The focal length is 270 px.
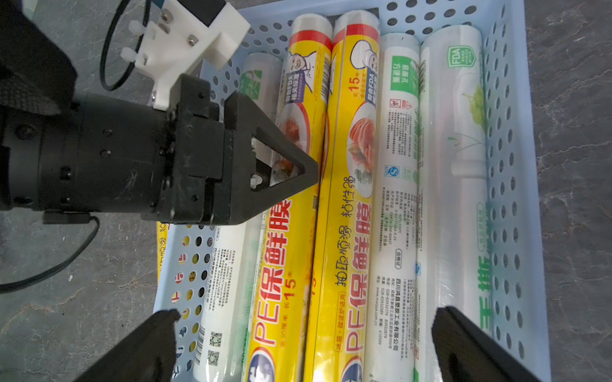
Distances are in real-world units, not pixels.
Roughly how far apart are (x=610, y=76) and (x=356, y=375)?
299mm

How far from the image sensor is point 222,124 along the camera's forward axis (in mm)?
136

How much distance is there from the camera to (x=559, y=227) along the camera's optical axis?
211 millimetres

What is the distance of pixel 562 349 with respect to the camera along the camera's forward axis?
0.647 feet

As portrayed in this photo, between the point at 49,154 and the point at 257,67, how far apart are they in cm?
20.7

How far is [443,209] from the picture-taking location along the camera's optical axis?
19.9 centimetres

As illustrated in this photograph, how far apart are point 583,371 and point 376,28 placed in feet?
0.929

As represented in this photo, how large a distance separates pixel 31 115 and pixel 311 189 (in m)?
0.152

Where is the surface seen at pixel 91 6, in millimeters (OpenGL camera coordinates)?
(-422, 339, -501)

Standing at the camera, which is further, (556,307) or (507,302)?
(556,307)

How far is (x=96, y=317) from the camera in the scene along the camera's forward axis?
0.339 meters

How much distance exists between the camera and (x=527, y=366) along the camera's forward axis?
0.143 meters

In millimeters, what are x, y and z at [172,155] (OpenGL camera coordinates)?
(-66, 16, -130)

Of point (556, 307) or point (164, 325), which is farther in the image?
point (556, 307)

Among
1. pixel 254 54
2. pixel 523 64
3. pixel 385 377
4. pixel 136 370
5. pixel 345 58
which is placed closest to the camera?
pixel 136 370

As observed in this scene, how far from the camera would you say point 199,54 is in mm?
166

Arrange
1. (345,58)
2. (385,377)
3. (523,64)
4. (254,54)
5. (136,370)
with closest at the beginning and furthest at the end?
1. (136,370)
2. (523,64)
3. (385,377)
4. (345,58)
5. (254,54)

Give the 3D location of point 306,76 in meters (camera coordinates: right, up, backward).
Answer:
(0.000, 0.088, -0.213)

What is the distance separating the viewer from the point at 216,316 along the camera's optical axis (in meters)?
0.235

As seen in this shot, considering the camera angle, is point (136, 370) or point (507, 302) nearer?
point (136, 370)

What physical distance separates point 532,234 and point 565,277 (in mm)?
97

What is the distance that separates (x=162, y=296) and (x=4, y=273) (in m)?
0.409

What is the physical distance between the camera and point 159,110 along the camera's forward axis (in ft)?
0.468
